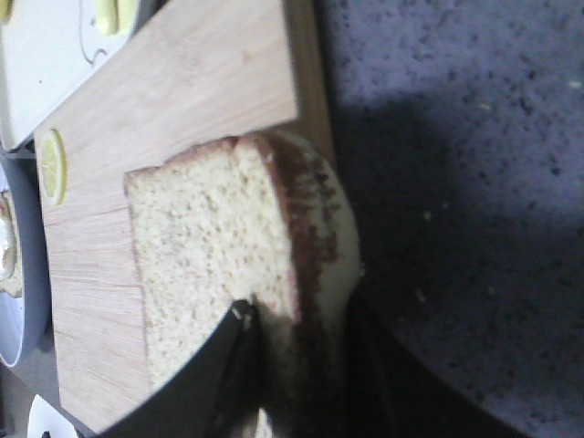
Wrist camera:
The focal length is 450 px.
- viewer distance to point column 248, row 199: 10.8 centimeters
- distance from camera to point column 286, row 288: 9.2 centimeters
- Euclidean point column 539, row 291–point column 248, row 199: 7.7 centimeters
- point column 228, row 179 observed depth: 11.9 centimeters
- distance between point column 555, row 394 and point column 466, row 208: 5.1 centimeters
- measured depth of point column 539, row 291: 11.4 centimeters
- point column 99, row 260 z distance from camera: 29.1 centimeters
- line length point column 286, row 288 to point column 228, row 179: 3.9 centimeters
